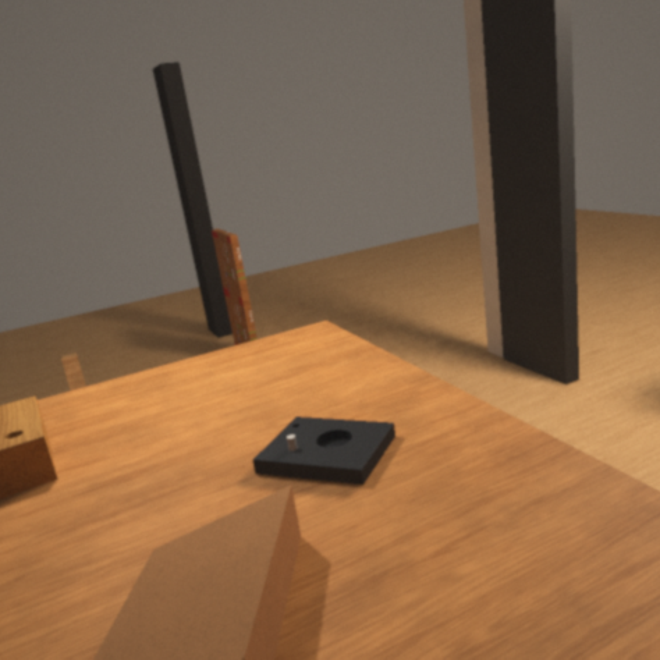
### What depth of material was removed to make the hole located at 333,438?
Around 0.9 cm.

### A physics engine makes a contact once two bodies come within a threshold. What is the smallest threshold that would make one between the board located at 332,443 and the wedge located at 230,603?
Around 7.0 cm.

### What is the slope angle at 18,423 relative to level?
Around 1 degree.

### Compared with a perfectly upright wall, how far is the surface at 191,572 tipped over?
Around 69 degrees.

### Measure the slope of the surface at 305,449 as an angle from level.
Around 0 degrees.

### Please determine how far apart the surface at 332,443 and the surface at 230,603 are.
Around 23.0 cm.

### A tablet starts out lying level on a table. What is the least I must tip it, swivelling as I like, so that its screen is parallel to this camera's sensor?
Around 72 degrees.

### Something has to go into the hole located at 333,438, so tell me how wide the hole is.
Around 3.2 cm.

